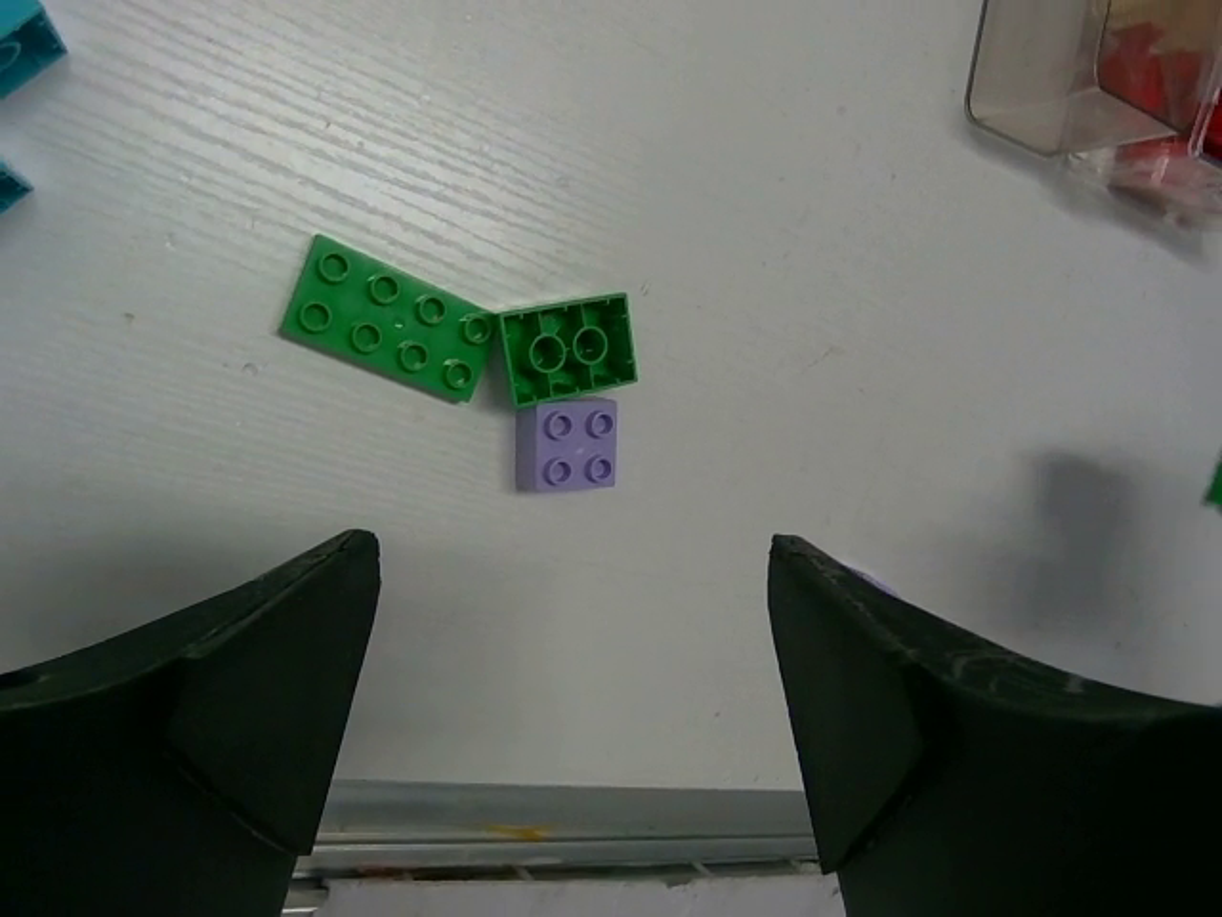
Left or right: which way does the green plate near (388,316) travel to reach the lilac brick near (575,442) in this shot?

Right

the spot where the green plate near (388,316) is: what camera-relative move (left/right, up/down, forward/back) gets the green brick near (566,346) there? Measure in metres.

Left by 0.055 metres, up by 0.007 metres and back by 0.020 metres

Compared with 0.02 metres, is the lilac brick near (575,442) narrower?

No

